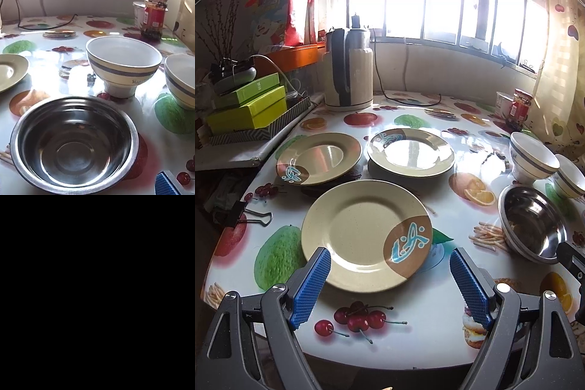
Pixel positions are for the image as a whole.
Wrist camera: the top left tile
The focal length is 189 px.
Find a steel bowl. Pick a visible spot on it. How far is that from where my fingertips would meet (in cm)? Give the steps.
Where the fingertips would meet: pixel (76, 169), depth ~ 12.9 cm
Steel bowl: pixel (74, 145), depth ~ 22.5 cm
Ahead = object depth - fingertip depth = 22.5 - 12.9 = 9.6 cm
Right of the fingertips ~ -0.2 cm
Down from the fingertips ~ -0.3 cm
Total distance = sqrt(ahead**2 + right**2 + down**2) = sqrt(9.6**2 + (-0.2)**2 + (-0.3)**2) = 9.6 cm
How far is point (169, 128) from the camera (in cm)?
24.2
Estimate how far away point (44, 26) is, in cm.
56.3
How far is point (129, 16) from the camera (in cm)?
65.3
